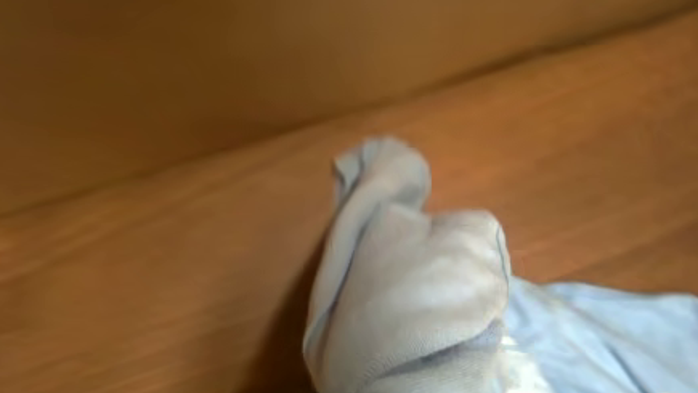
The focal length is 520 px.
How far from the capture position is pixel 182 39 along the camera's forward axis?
0.24 metres

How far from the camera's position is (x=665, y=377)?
32.2 cm

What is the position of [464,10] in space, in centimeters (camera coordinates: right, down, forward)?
(6.5, -10.6, 30.7)

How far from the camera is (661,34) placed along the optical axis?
1.424 ft

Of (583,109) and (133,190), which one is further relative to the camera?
(583,109)

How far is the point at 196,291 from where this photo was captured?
1.139ft

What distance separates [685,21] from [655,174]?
0.14m

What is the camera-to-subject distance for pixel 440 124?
1.309 feet

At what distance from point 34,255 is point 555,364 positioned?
354mm

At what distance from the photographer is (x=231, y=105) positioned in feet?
1.04

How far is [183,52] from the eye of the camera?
25.4cm

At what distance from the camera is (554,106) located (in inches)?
16.03

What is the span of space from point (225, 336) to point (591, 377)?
23.4 centimetres

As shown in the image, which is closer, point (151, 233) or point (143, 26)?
point (143, 26)

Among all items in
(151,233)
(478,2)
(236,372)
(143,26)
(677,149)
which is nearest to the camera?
(143,26)

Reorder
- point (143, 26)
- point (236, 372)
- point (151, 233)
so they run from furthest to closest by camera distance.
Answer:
point (151, 233) > point (236, 372) > point (143, 26)

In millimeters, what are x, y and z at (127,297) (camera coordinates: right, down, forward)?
(-150, 68, 343)

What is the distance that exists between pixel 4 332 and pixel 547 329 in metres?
0.36

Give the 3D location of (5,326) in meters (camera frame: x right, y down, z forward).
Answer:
(-0.230, 0.087, 0.333)

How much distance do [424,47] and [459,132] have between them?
0.286 feet

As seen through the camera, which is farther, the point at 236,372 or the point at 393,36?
the point at 236,372

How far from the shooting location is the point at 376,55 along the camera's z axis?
1.045ft

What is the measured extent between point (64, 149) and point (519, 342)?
11.66 inches
